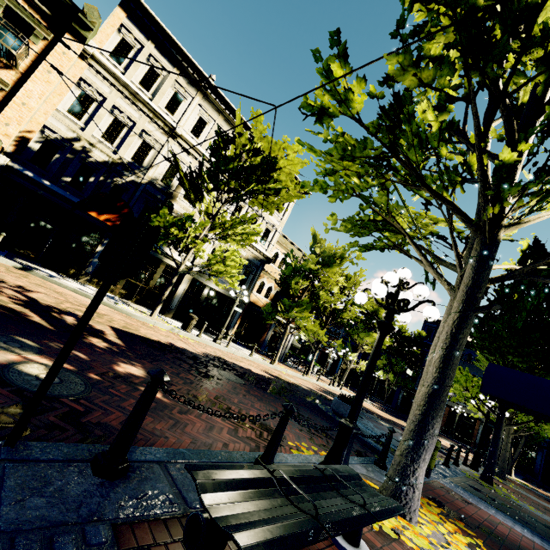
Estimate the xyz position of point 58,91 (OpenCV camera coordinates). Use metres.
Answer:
(-10.11, -8.58, 12.87)

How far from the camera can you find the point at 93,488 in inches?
81.1

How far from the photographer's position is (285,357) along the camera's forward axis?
25.3m

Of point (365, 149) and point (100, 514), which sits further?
point (365, 149)

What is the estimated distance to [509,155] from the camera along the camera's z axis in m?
3.47

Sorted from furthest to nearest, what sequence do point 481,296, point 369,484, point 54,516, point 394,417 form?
point 394,417 > point 369,484 > point 481,296 > point 54,516

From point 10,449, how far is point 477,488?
12.6 metres

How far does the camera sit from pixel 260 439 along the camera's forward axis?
495 centimetres

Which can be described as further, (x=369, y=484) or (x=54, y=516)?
(x=369, y=484)

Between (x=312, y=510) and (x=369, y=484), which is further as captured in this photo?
(x=369, y=484)

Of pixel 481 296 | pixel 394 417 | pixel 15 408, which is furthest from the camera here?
pixel 394 417

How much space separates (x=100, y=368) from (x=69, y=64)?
15064mm

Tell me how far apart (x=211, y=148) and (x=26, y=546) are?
15401 mm

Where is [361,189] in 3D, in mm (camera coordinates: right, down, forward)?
(1954, -1935, 6223)

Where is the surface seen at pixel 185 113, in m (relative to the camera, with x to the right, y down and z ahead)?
(-5.48, -9.83, 16.78)

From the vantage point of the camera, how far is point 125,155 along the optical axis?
1515 centimetres

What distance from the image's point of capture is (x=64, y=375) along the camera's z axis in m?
3.91

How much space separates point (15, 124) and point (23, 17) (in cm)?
436

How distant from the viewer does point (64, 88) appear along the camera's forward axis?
13.0 metres

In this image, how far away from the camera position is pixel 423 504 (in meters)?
5.18

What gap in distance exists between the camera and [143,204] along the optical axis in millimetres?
16047

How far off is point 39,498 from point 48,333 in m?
4.49

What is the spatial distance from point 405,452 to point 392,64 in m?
5.40
